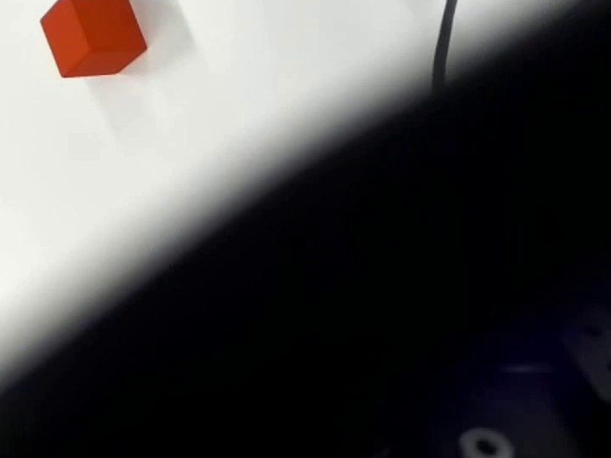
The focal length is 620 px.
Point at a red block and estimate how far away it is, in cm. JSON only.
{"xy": [94, 35], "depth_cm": 46.7}
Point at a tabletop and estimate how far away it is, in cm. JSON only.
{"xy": [36, 213], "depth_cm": 68.4}
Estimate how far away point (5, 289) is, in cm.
78.6
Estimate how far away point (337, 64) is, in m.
0.38
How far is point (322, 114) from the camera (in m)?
0.40
